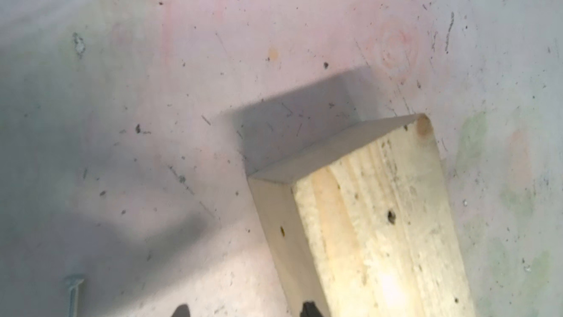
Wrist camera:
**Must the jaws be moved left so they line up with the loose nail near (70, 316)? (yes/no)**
Yes

